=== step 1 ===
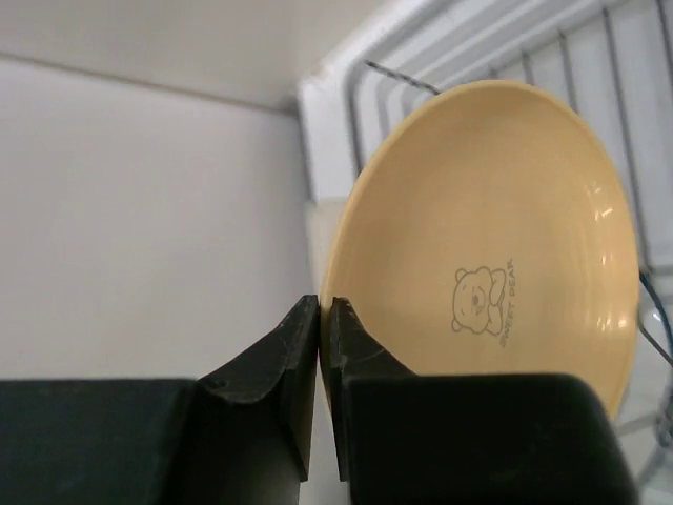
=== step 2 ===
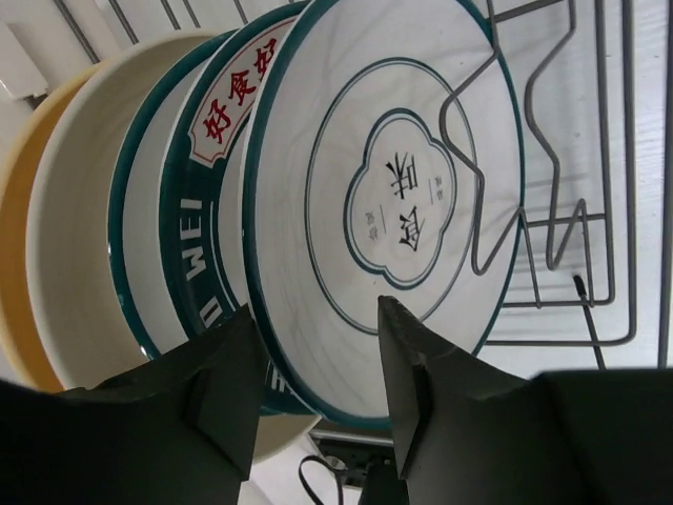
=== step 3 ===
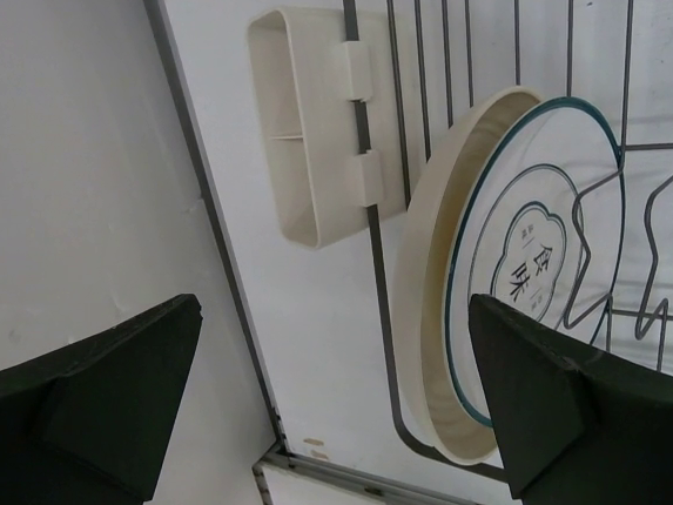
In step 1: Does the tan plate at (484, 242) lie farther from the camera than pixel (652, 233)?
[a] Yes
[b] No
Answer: b
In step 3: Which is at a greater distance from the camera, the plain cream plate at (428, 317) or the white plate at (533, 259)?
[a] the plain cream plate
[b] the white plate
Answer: b
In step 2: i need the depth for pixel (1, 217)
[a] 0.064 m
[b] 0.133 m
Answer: b
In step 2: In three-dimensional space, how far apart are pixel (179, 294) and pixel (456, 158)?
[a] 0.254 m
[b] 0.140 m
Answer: b
